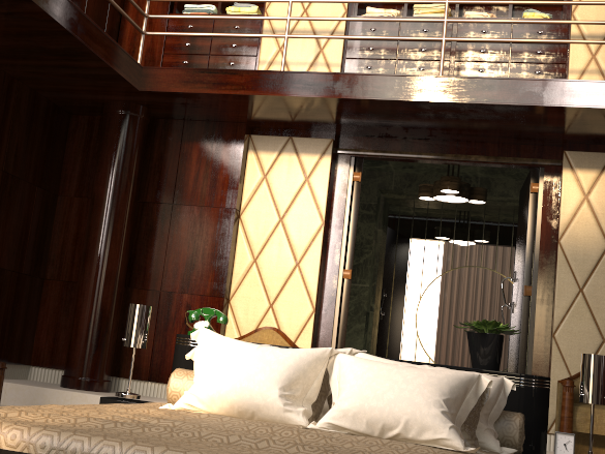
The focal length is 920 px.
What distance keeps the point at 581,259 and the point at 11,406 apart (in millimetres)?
4200

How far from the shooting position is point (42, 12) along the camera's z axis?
460 cm

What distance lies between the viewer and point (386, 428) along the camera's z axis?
9.69ft

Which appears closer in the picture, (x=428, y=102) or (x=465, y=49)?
(x=428, y=102)

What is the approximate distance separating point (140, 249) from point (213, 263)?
55 centimetres

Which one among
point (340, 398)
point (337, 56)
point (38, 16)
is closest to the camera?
point (340, 398)

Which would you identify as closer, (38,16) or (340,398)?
(340,398)

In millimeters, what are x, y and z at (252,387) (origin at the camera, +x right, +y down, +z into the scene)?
(-167, 533, 3073)

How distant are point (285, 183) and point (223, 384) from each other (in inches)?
130

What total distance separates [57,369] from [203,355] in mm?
3414

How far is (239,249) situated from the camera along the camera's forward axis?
6280mm

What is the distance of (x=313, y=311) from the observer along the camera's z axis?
6115 millimetres

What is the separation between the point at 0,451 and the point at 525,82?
162 inches

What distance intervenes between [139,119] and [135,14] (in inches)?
43.3

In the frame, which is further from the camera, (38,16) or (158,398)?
(158,398)

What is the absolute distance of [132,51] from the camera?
22.2 feet

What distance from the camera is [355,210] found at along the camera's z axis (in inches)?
250

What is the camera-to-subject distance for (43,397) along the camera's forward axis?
18.4 feet

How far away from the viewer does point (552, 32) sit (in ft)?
20.2

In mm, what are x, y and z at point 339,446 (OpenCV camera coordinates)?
(99, 594, 2525)

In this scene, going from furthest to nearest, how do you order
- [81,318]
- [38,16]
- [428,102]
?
[81,318], [428,102], [38,16]

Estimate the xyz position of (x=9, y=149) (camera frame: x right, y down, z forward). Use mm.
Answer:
(-1899, -502, 5838)

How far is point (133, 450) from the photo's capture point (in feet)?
6.35
